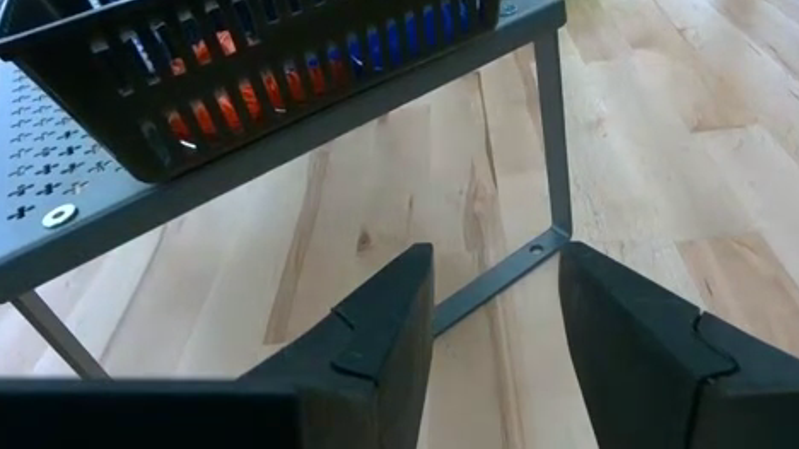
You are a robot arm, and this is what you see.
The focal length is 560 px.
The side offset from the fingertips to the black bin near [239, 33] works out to 7 centimetres left.
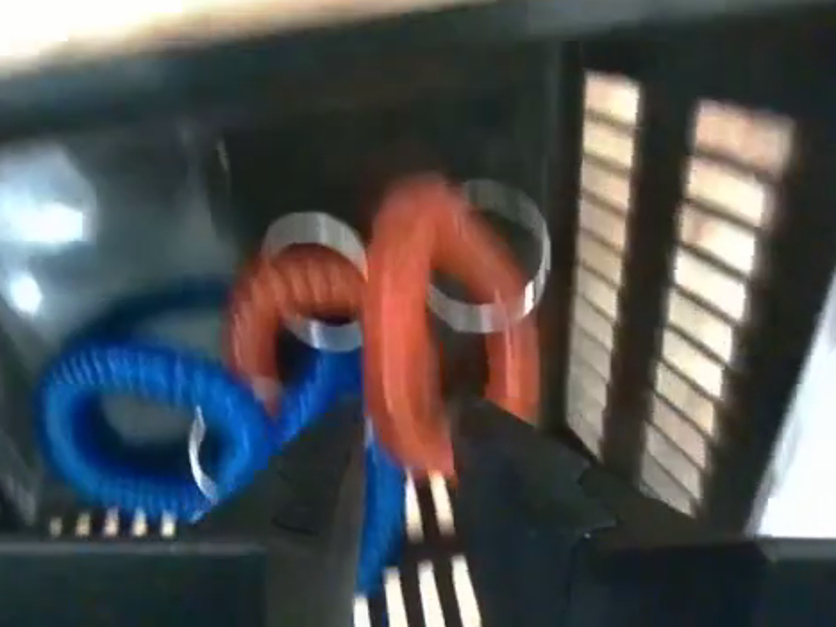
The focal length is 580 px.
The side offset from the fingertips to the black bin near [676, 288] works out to 4 centimetres right.
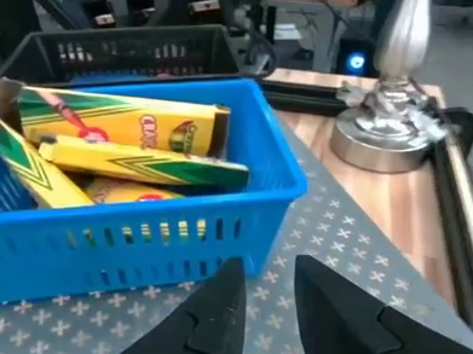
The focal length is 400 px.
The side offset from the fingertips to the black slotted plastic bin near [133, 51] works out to 10 centimetres left.
